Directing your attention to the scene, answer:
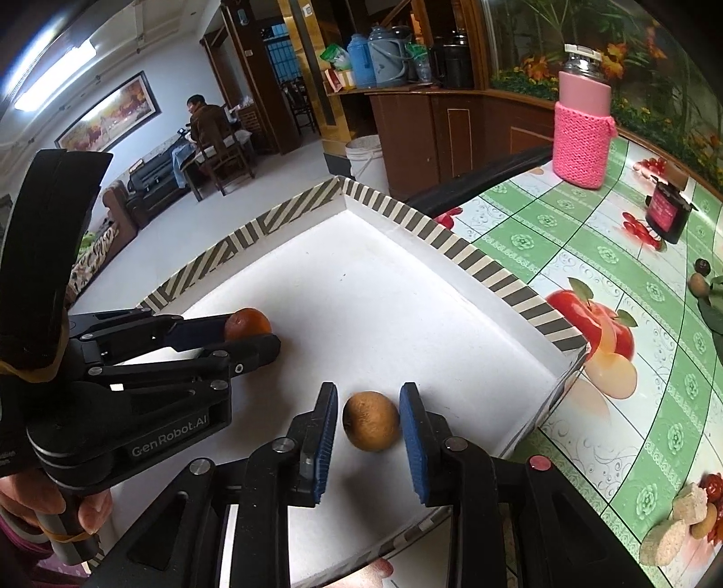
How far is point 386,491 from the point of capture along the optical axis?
0.116 meters

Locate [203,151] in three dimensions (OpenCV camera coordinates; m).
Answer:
(-1.688, -1.787, 2.168)

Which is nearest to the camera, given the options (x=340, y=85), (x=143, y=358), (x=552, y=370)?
(x=552, y=370)

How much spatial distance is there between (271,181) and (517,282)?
288.9cm

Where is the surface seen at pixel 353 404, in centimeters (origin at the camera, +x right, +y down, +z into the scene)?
(-0.5, 3.7, 12.3)

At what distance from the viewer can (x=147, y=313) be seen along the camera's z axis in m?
0.135

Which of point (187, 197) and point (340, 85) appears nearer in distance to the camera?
point (340, 85)

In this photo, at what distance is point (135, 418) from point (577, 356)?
184 millimetres

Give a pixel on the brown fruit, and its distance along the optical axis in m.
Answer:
(372, 421), 0.116 m

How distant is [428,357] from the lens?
0.502ft

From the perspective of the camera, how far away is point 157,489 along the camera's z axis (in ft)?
0.414

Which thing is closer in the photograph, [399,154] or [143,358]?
[143,358]

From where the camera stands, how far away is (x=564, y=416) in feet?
0.391

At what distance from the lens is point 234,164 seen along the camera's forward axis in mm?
2590

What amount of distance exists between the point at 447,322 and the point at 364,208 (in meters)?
0.120

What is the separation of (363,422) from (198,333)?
0.112 m

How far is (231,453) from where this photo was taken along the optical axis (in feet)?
0.451

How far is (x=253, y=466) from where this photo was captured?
0.220 feet
